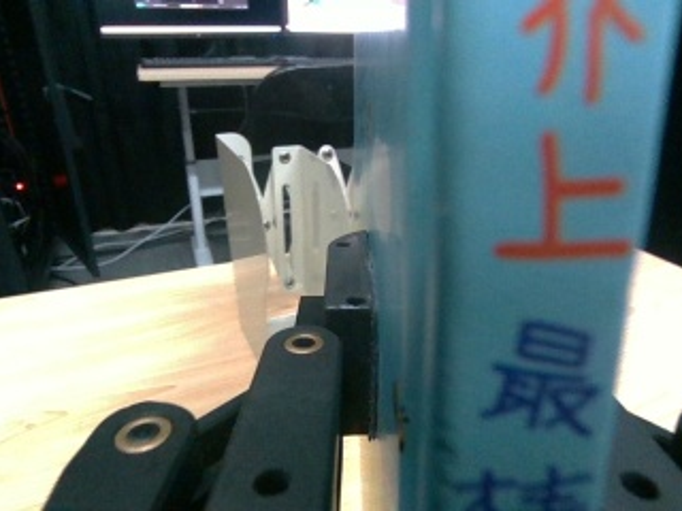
the rack at pixel (284, 228) camera range	41 cm
distance camera to pixel (293, 226)	41 cm
estimated depth of pixel (109, 233)	201 cm
pixel (448, 154) distance from viewpoint	4 cm
pixel (180, 81) range from camera	133 cm
depth reading for pixel (312, 194)	39 cm
depth to pixel (180, 322)	42 cm
